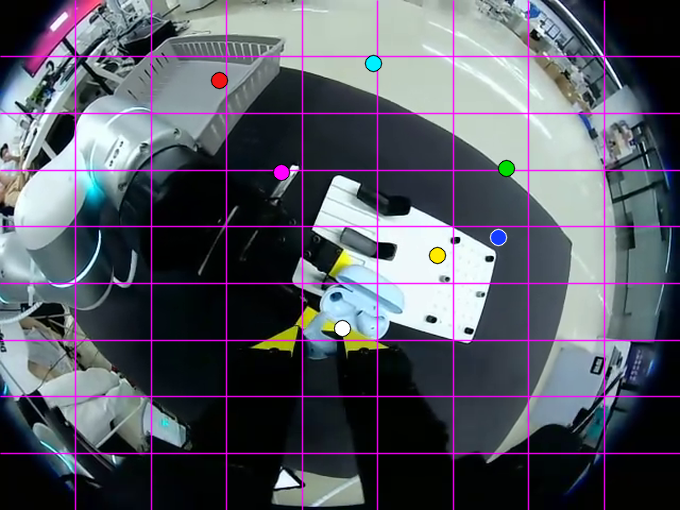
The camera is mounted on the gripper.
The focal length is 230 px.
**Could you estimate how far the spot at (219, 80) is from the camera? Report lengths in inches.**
12.2 inches.

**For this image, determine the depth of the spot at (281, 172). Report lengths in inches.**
11.6 inches.

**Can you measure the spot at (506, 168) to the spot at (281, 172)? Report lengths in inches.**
17.4 inches.

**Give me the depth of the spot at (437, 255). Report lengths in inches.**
11.6 inches.

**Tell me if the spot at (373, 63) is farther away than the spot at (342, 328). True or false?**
True.

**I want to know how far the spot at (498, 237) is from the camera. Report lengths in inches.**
12.4 inches.

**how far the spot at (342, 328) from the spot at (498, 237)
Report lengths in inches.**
14.4 inches.

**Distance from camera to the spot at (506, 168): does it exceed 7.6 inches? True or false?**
True.

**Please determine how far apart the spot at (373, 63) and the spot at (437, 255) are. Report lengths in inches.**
15.9 inches.

